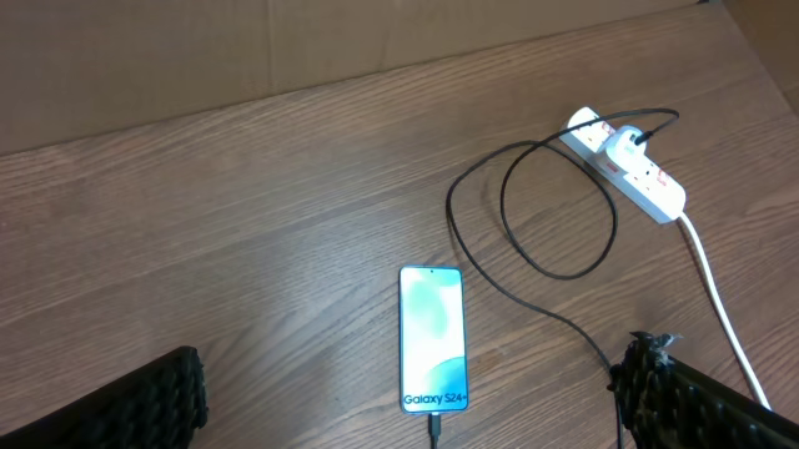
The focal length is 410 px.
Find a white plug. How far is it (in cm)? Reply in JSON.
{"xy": [612, 154], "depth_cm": 54.0}
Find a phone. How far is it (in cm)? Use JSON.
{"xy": [433, 373], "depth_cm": 44.6}
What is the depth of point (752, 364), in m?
0.563
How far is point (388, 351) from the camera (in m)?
0.448
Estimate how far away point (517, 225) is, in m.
0.534
